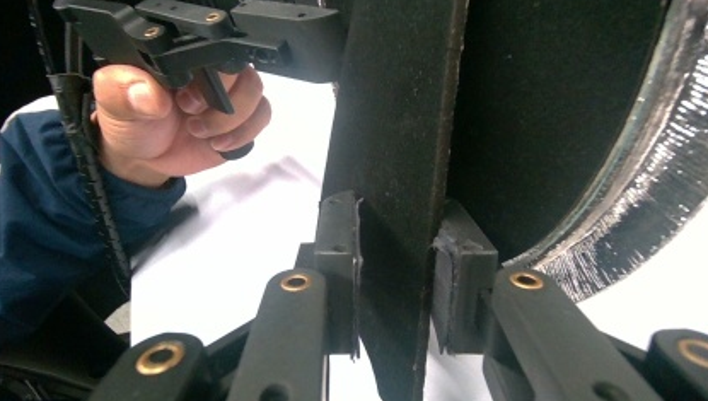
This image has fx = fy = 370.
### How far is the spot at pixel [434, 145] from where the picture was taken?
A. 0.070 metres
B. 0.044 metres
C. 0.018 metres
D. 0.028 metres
A. 0.070 metres

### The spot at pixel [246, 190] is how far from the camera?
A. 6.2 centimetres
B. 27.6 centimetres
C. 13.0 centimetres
B. 27.6 centimetres

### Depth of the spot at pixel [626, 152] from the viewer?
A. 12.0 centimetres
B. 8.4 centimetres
B. 8.4 centimetres

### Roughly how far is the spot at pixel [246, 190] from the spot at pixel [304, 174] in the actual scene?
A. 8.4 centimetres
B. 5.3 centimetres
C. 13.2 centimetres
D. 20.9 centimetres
B. 5.3 centimetres

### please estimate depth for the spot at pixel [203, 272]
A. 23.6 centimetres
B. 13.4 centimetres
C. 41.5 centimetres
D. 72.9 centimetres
A. 23.6 centimetres

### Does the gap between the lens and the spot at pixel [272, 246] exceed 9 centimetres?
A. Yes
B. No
A. Yes

